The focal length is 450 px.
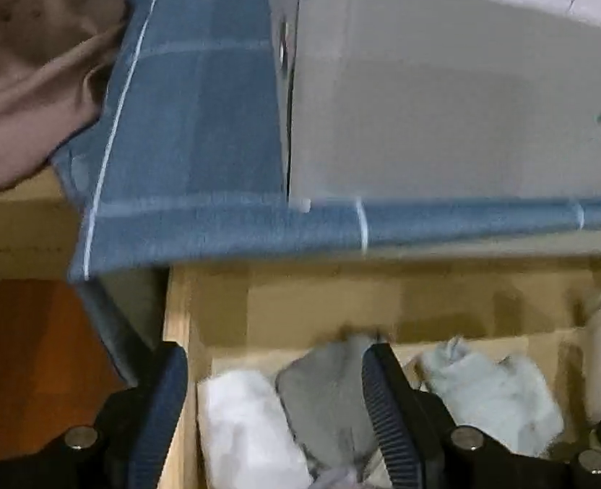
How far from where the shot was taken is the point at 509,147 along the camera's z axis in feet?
0.60

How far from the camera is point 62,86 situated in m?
0.49

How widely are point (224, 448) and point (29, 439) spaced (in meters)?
0.50

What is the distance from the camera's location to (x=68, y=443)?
71 mm

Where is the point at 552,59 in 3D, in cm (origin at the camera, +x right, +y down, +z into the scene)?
(9.6, -6.8, 13.8)

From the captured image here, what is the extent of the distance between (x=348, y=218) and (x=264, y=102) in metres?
0.09

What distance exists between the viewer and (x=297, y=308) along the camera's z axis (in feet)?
1.11

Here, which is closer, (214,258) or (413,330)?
(214,258)

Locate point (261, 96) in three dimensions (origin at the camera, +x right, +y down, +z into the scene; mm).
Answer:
(-22, -85, 246)

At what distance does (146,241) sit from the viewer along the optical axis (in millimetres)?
193

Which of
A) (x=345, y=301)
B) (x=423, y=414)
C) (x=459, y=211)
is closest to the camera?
(x=423, y=414)

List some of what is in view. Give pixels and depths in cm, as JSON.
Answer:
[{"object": "white shoebox", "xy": [498, 52], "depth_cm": 13.7}, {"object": "blue cloth", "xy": [201, 74], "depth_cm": 25.4}]

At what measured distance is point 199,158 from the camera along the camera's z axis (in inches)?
8.66

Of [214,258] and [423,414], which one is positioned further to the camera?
[214,258]

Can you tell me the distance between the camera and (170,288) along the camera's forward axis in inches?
10.21

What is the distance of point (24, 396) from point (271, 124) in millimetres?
615

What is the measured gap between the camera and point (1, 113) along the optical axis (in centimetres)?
47.3

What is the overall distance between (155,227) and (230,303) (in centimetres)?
14.9
